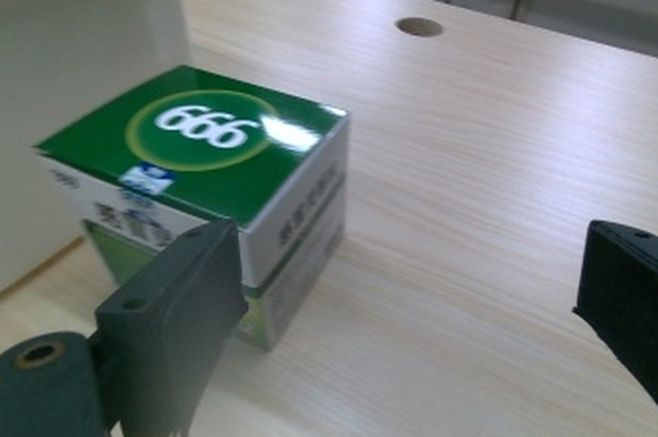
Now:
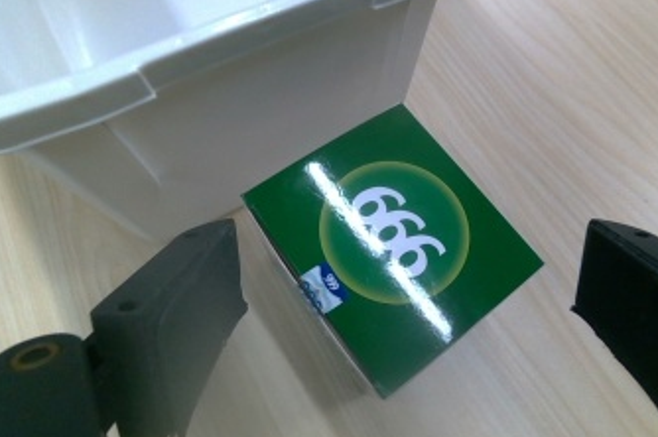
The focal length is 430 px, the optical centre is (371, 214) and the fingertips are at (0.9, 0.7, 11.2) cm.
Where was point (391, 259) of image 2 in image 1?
[210, 142]
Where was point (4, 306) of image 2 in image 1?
out of view
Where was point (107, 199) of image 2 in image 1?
out of view
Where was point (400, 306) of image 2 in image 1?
[236, 164]
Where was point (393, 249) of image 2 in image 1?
[208, 135]
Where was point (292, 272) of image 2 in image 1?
[107, 179]
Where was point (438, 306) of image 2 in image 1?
[273, 153]
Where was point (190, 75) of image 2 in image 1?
out of view
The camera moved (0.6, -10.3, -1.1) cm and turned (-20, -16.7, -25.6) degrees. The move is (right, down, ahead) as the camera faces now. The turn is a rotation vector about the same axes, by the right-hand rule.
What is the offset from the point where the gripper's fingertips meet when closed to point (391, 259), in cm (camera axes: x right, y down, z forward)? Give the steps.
In image 1: (210, 142)
Lens distortion: small
With the camera's turn undone = (210, 142) rotated by (20, 16.7, 25.6) degrees = (412, -60)
Shift in y = -60 − 259 = -319 px
Pixels from centre = -60 − 214 = -274 px
Depth = (focal length × move down − pixels from centre × move ahead) / shift = (430 × (-10.3) − (-274) × (-1.1)) / (-319) = (-4429 − 301.4) / (-319) = -4730.4 / (-319) = 14.8 cm
Right of the camera = (x − centre x) × depth / focal length = (391 − 371) × 14.8 / 430 = 0.7 cm
Down from the camera = (y − centre y) × depth / focal length = (259 − 214) × 14.8 / 430 = 1.5 cm
From the fingertips = (right, down, depth) − fingertips = (0.7, 1.5, 14.8) − (0.9, 0.7, 11.2) = (-0.2, 0.8, 3.6) cm
Between the fingers? no
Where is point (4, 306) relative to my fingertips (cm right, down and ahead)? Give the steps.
In image 1: out of view, so can't triangulate
Depth by eye ≈ 20.4 cm
Right of the camera ≈ -17.6 cm
Down from the camera ≈ 4.4 cm
From the fingertips = (right, down, depth) − fingertips = (-17.6, 4.4, 20.4) − (0.9, 0.7, 11.2) = (-18.5, 3.7, 9.2) cm
Between the fingers? no
